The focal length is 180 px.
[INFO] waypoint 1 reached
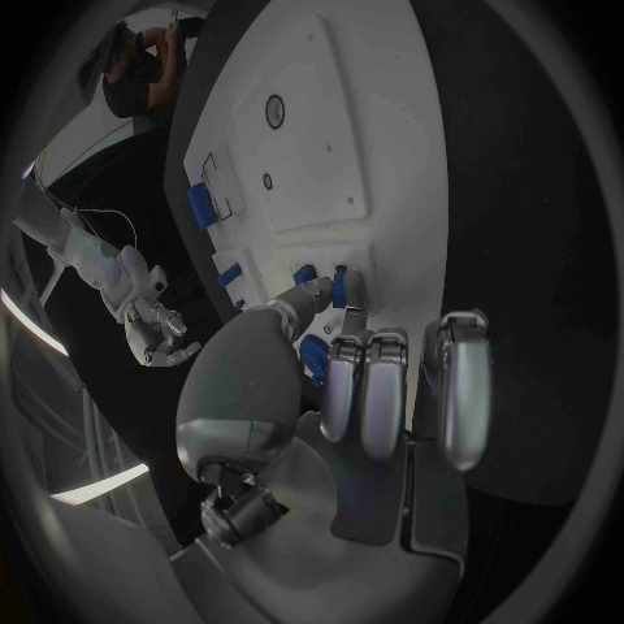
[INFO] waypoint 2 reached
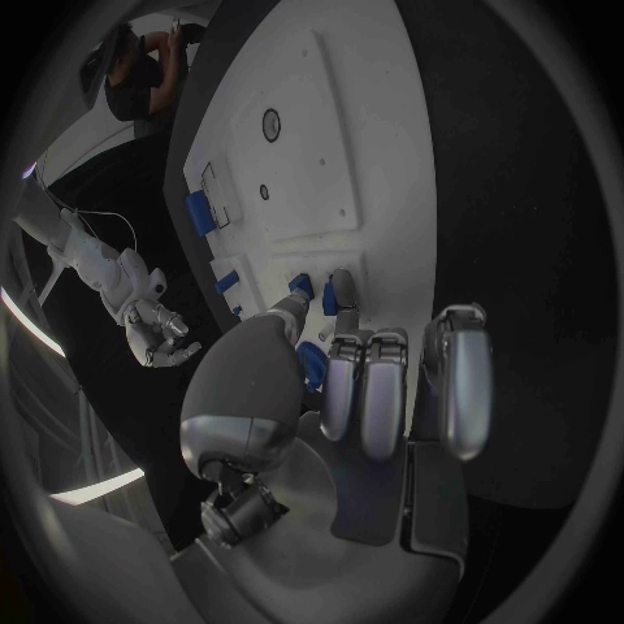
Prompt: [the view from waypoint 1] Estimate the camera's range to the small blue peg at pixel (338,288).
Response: 134 mm

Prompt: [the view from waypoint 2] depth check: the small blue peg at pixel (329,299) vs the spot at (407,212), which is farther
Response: The small blue peg at pixel (329,299)

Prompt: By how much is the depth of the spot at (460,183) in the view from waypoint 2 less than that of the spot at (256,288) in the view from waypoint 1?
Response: 190 mm

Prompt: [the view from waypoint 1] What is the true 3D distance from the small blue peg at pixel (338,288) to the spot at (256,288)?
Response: 163 mm

